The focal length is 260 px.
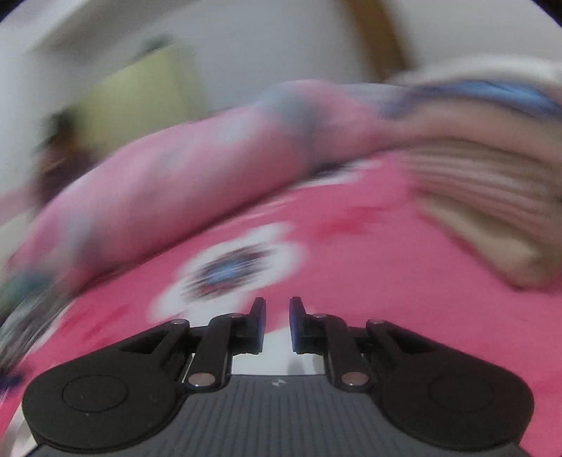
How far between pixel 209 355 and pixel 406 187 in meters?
0.448

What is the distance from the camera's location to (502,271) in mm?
172

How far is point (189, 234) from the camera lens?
0.572 m

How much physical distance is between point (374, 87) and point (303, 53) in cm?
177.8

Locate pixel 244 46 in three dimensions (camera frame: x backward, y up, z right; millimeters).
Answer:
(-1859, 1748, -312)

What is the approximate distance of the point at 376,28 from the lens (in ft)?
4.565

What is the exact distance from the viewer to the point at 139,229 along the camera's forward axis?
0.519 meters

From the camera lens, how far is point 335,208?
44.5cm

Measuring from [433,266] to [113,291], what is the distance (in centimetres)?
57.8

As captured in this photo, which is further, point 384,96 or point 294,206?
point 384,96

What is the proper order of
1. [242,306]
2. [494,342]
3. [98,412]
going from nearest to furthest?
[98,412] → [494,342] → [242,306]

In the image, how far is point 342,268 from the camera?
0.986ft

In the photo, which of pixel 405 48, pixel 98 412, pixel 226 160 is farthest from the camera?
pixel 405 48

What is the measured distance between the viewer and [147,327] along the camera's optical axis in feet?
1.074

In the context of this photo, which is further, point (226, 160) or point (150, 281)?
point (226, 160)

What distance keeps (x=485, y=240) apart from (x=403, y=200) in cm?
20.1

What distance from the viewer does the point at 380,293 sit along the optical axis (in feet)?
0.784

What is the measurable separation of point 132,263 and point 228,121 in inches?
15.95

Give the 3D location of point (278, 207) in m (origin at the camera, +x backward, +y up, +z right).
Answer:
(-0.530, 0.070, -0.002)

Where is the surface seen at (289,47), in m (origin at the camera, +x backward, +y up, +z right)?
(-1.892, 1.751, 0.091)

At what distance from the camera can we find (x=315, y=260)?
33.4 cm

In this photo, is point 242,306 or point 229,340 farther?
point 242,306

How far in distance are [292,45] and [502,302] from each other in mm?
2510
